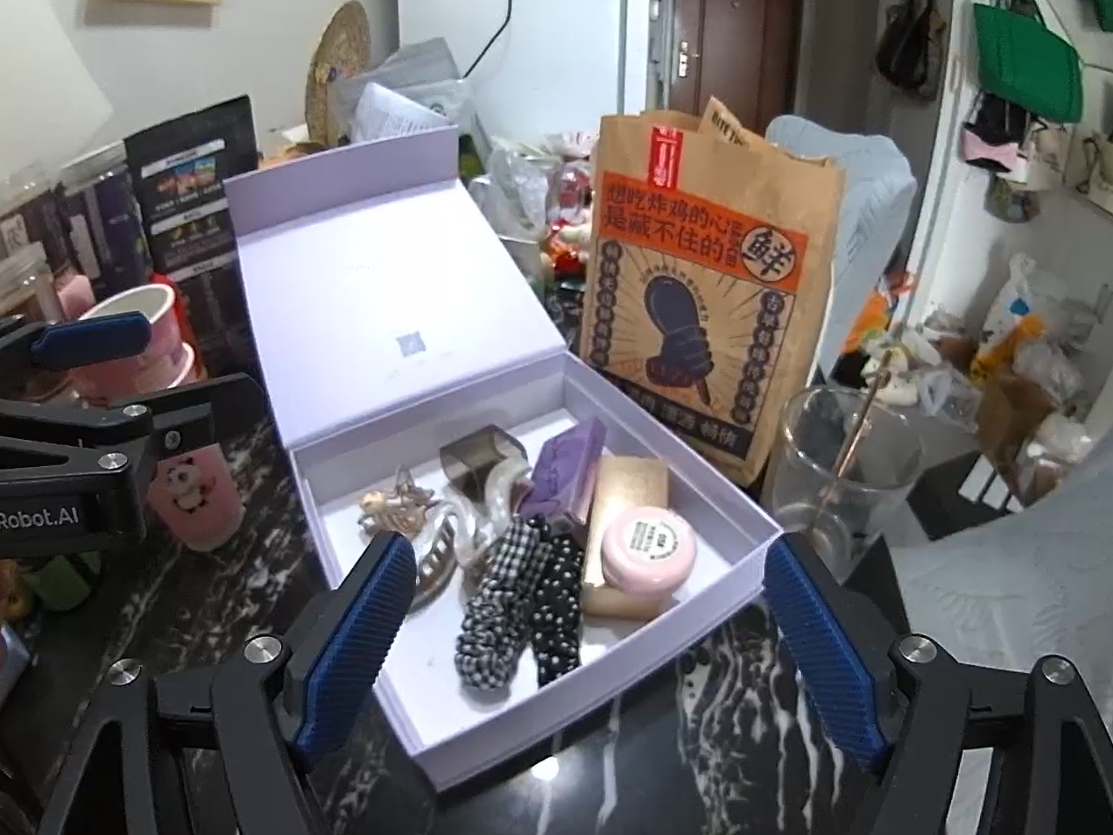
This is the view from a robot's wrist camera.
What's the grasp width for the small pink round compact in centimeters? Roughly is fine. Say it as you would aloud.
five centimetres

Range to the brown paper bag @ column 711, row 227 in centimeters? Roughly is fine. Say it as you would aloud.
thirty-one centimetres

Give the depth of the small pink round compact relative to the camera. [centimeters] Roughly is fine. Say it as you would aloud.
twenty-six centimetres

